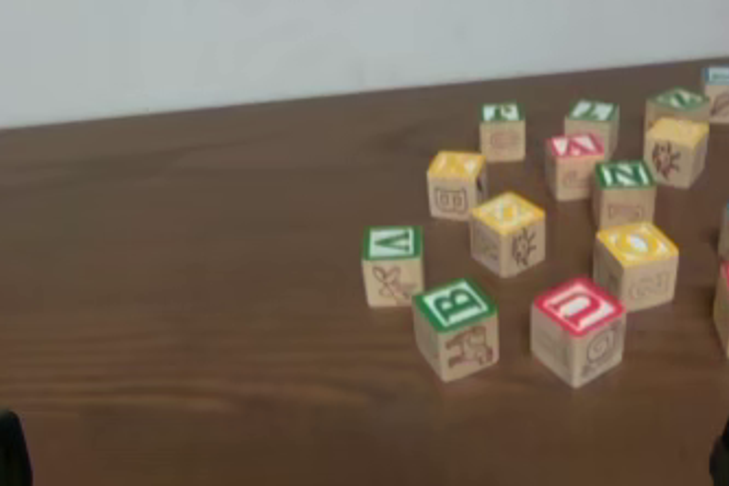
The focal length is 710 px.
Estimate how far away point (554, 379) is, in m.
0.317
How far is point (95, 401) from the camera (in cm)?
34.0
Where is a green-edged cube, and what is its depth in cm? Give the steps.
Position in the image: (454, 309)
Edge pixels: (442, 288), (473, 372)
Apparent span = sqrt((473 - 442)^2 + (372 - 288)^2) = 90 px
Physical span: about 4.0 cm
Distance from the camera = focal length * physical span / apparent span = 710 * 4.0 / 90 = 31.6 cm
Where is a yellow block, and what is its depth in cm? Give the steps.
Position in the image: (638, 244)
Edge pixels: (606, 249), (669, 238)
Apparent span = sqrt((669 - 606)^2 + (249 - 238)^2) = 64 px
Physical span: about 3.1 cm
Distance from the camera = focal length * physical span / apparent span = 710 * 3.1 / 64 = 34.4 cm
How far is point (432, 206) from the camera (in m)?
0.436
